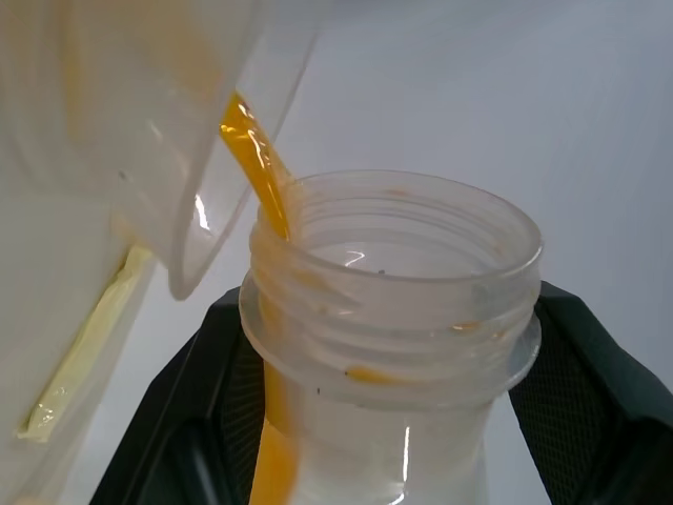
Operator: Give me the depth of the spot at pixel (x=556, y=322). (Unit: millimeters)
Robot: around 71 millimeters
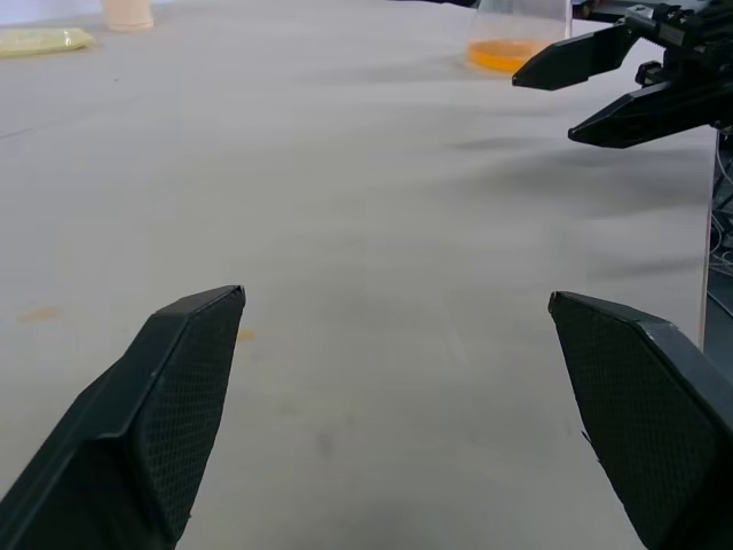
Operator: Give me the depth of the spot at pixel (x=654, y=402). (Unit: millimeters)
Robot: around 67 millimeters
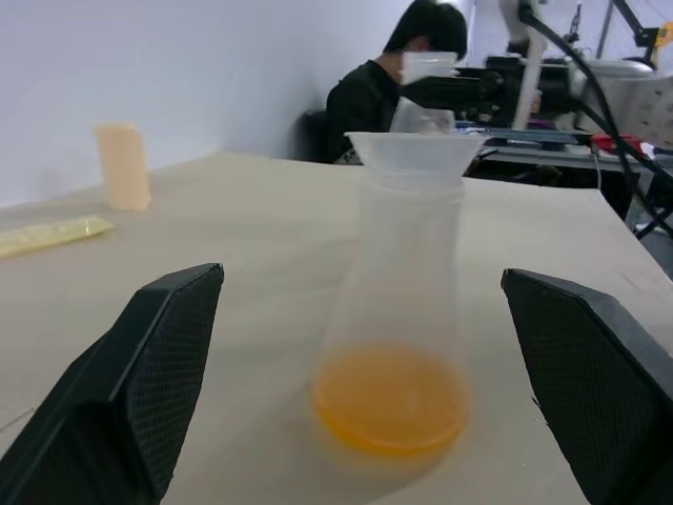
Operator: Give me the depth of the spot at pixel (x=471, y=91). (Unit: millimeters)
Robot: around 302 millimeters
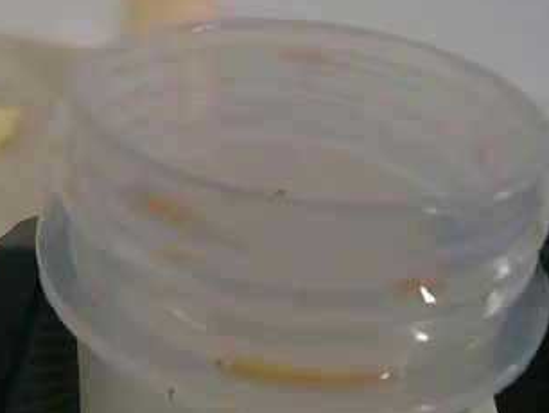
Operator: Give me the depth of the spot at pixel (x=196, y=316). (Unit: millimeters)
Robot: around 63 millimeters
